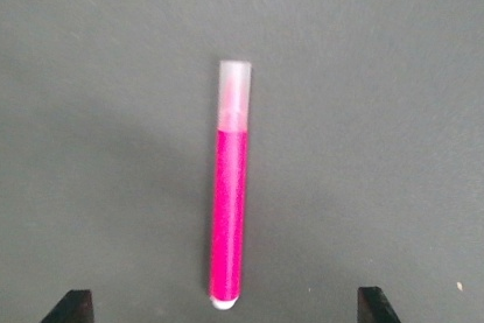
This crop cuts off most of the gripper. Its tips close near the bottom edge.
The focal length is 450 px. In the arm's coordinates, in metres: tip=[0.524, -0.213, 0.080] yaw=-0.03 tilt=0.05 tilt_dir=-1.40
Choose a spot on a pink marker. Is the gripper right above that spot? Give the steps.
Pink marker: pixel (226, 240)
Spot straight below the gripper: (234, 245)
Gap right in the picture ≈ -0.004 m
Gap up in the picture ≈ 0.003 m
Picture right, in the arm's axes = (cos(yaw), sin(yaw)) = (cos(-0.03), sin(-0.03)) = (1.000, -0.030)
Picture up, in the arm's axes = (-sin(yaw), cos(yaw)) = (0.030, 1.000)
Move = gap right × picture right + gap up × picture up = -0.004 × (1.000, -0.030) + 0.003 × (0.030, 1.000) = (-0.004, 0.003) m
New position = tip + move = (0.524, -0.213) + (-0.004, 0.003) = (0.520, -0.210) m
Length of the move = √((-0.004)² + 0.003²) = 0.005 m
Lined up (within 0.02 m)? 0.005 < 0.02, so yes
